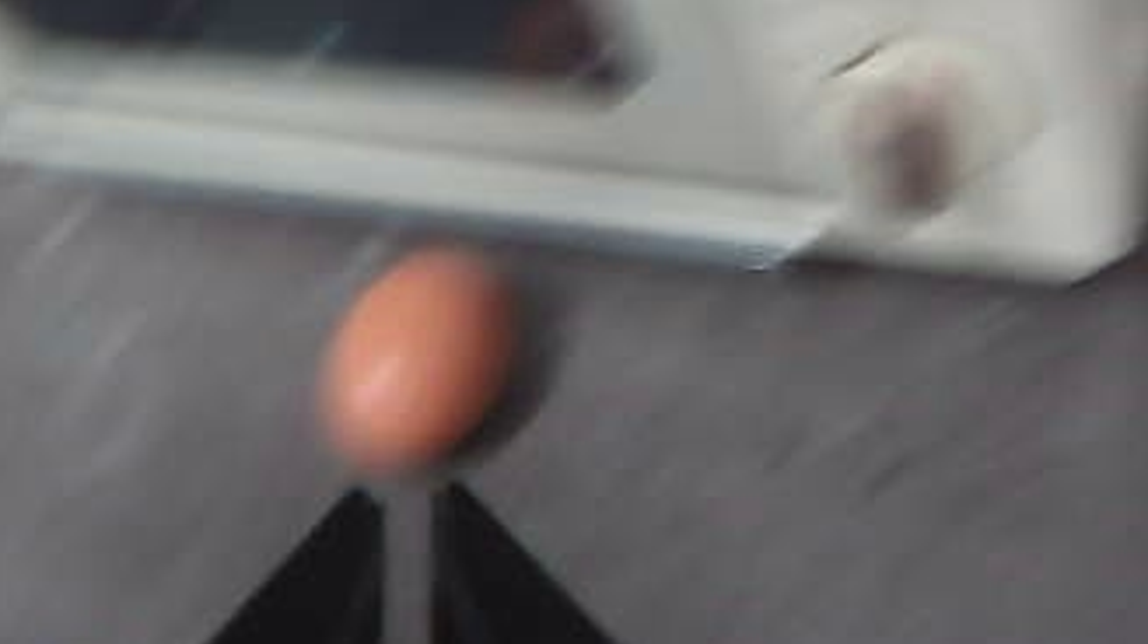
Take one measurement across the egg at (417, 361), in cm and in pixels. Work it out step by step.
Real size ≈ 4.5 cm
Edge pixels: (357, 301), (478, 422)
Size in the image = sqrt((478 - 357)^2 + (422 - 301)^2) = 171 px
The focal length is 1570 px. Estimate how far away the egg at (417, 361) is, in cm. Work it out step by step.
Depth = focal length * real size / size in the image = 1570 * 4.5 / 171 = 41.3 cm
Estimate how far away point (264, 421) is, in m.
0.442
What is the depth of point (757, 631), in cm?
34.5
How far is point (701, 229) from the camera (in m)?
0.397
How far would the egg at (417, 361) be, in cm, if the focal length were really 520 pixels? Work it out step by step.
Depth = focal length * real size / size in the image = 520 * 4.5 / 171 = 13.7 cm
